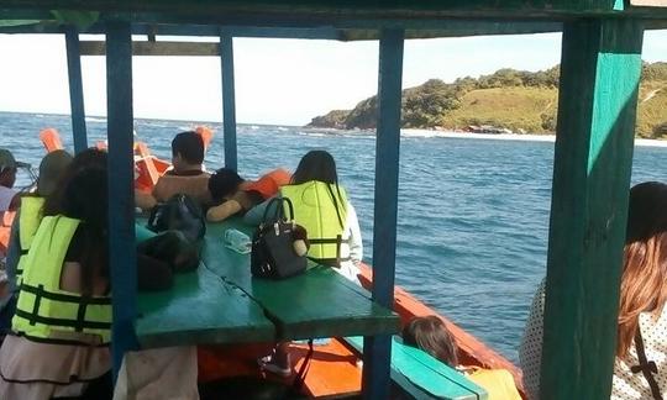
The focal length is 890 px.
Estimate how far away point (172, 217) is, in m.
4.28
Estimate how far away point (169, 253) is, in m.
3.40
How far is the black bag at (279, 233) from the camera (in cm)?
335.5
